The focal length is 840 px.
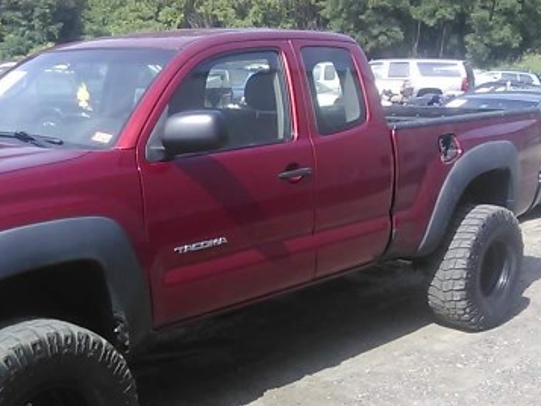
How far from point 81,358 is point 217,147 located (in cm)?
109

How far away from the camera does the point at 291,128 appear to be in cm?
436

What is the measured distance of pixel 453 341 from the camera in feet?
18.1

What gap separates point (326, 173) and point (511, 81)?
23921 mm

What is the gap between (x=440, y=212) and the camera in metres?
5.30

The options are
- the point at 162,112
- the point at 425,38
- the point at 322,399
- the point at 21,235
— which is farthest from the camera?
the point at 425,38

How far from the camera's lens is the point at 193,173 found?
3740 mm

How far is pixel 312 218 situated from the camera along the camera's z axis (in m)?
4.38

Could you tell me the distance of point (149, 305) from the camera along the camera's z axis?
359cm

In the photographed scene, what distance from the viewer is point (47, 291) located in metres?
3.54

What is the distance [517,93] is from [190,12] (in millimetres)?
50011

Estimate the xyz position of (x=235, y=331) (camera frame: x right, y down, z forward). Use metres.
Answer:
(-0.23, 0.86, 5.63)

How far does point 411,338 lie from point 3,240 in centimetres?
324

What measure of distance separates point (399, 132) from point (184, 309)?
1887mm

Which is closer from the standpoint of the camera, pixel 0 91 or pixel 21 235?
pixel 21 235

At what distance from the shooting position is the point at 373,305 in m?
6.33

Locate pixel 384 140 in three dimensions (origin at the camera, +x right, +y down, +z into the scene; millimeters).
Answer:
(642, -353, 4862)

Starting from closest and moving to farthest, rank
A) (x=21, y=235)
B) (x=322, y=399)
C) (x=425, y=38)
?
(x=21, y=235)
(x=322, y=399)
(x=425, y=38)

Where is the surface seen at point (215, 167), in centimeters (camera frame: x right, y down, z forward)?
(-25, -16, 386)

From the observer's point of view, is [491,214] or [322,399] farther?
[491,214]

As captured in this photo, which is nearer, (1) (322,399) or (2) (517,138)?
(1) (322,399)

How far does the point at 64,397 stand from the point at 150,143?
1.14m

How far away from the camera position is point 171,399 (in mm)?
4526
